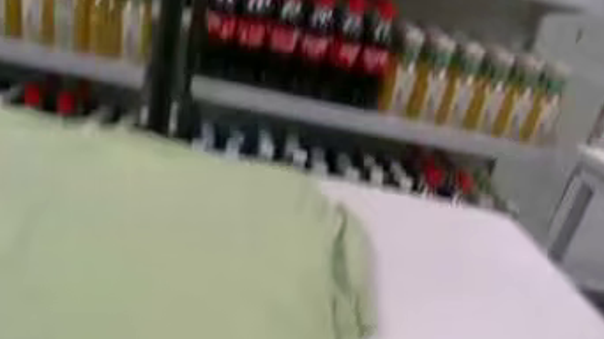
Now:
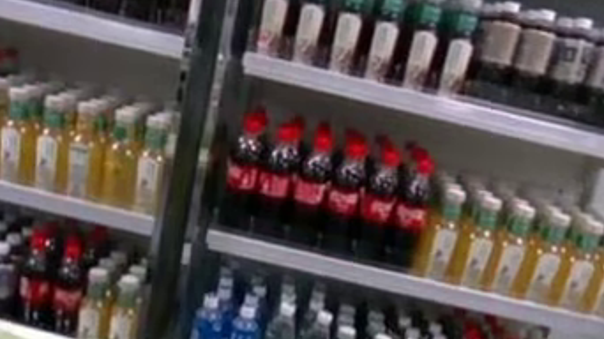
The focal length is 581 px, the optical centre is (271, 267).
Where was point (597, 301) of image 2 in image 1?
[533, 132]
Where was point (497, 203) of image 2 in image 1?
[451, 46]
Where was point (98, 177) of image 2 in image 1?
[83, 30]
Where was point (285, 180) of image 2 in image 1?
[261, 29]
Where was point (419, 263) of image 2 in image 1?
[382, 104]
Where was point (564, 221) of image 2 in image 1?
[509, 61]
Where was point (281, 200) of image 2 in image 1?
[258, 48]
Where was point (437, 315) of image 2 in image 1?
[396, 155]
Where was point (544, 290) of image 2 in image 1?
[490, 125]
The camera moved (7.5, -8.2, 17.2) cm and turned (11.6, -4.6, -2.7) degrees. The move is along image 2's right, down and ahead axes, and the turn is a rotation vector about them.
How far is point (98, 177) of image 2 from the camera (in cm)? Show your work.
Match in image 1: (83, 30)
Lens distortion: small
With the camera's turn undone = (83, 30) rotated by (-11.6, 4.6, 2.7) degrees = (151, 155)
Disparity in x = 151 - 98 = 53 px
Pixels from centre = 151 - 271 = -120 px
Depth = (focal length * move right - pixels from centre * move ahead) / disparity = (581 * 7.5 - (-120) * 17.2) / 53 = (4357.5 - (-2064)) / 53 = 6421.5 / 53 = 121.2 cm
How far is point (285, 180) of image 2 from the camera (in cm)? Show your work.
Match in image 1: (261, 29)
Lens distortion: small
With the camera's turn undone = (261, 29) rotated by (-11.6, 4.6, 2.7) degrees = (315, 158)
Disparity in x = 315 - 285 = 30 px
Pixels from centre = 315 - 271 = 44 px
Depth = (focal length * move right - pixels from centre * move ahead) / disparity = (581 * 7.5 - 44 * 17.2) / 30 = (4357.5 - 756.8) / 30 = 3600.7 / 30 = 120.0 cm
